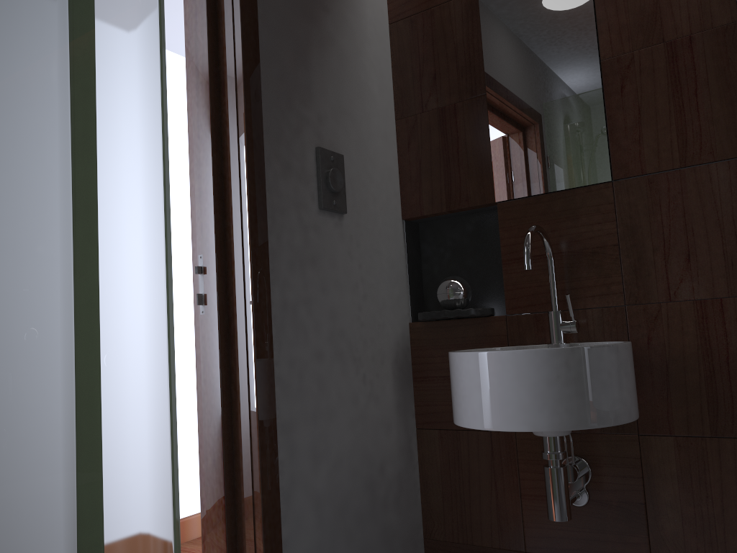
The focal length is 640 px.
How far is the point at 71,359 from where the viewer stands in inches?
10.2

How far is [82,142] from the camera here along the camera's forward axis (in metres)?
0.28

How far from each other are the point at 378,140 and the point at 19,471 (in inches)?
68.8

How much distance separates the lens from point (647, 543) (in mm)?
1536

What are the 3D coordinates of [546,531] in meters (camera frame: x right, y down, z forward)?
(0.47, 0.67, 1.67)

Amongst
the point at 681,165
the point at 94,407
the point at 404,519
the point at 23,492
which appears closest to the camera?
the point at 23,492

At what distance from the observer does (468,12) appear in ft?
6.18

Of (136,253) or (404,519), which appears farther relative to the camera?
(404,519)

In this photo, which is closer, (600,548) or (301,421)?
(301,421)

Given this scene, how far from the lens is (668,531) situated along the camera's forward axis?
1.51 m

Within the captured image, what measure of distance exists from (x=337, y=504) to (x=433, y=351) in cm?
54

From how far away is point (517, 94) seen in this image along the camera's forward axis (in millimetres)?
1777

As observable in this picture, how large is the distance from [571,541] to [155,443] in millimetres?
1601

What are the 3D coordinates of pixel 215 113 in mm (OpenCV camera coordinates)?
(-353, -377, 1474)

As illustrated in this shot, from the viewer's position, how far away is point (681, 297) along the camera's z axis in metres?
1.52

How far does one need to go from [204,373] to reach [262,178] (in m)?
0.46

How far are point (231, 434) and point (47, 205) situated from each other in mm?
1220

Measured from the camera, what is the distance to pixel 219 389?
55.1 inches

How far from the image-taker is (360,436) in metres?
1.68

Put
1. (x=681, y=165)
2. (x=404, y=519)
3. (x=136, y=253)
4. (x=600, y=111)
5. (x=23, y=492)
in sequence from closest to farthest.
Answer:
(x=23, y=492) < (x=136, y=253) < (x=681, y=165) < (x=600, y=111) < (x=404, y=519)

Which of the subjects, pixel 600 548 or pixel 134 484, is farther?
pixel 600 548

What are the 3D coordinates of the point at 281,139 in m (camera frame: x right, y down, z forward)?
(-0.21, -0.33, 1.54)

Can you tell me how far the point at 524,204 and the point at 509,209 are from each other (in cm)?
4
